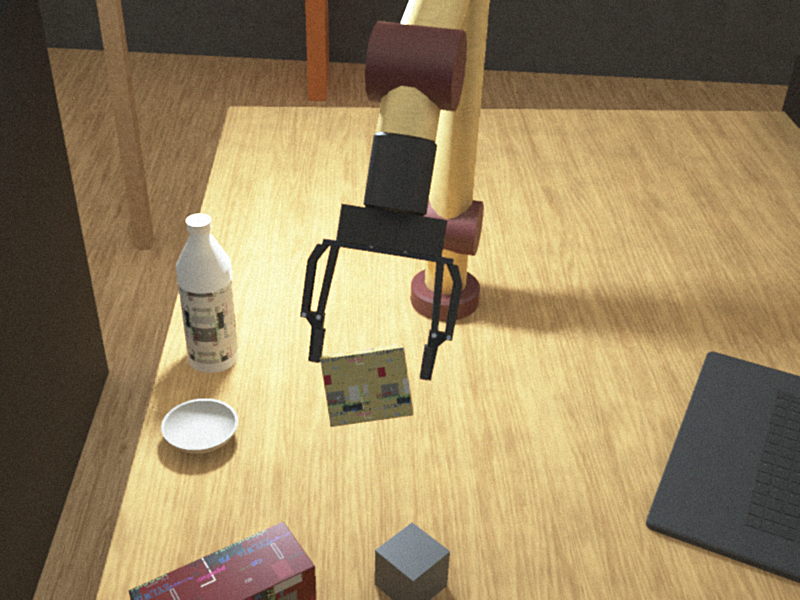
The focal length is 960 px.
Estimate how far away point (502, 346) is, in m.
1.360
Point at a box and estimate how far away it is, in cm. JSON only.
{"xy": [367, 385], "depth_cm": 96.2}
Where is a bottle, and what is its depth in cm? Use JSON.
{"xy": [207, 299], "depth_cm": 122.8}
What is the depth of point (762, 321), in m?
1.427
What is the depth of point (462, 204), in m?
1.322
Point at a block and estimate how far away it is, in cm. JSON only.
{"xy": [411, 565], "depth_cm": 96.9}
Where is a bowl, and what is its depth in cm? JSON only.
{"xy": [199, 425], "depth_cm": 120.4}
